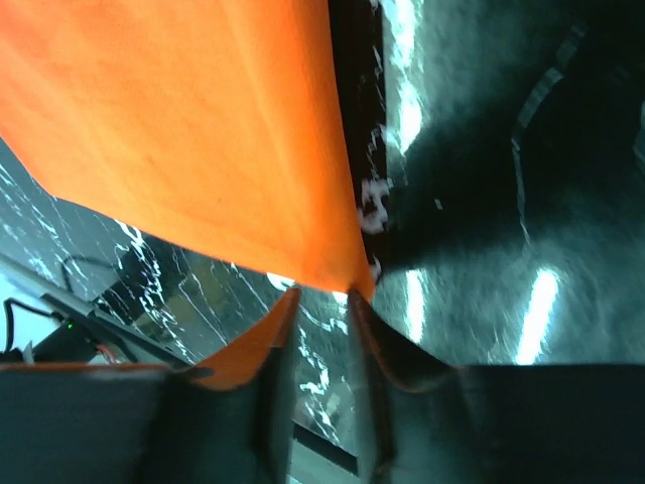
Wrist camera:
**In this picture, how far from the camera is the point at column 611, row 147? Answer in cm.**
8 centimetres or so.

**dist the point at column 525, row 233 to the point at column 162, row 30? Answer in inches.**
Approximately 5 inches.

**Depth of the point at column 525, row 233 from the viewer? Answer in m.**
The camera is 0.11 metres from the point at column 525, row 233.

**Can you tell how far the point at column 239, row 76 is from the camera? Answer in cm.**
The point at column 239, row 76 sits about 11 centimetres away.

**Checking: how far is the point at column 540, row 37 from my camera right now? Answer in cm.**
Somewhere near 8 centimetres.

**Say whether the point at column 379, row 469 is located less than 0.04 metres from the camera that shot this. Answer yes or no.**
No.

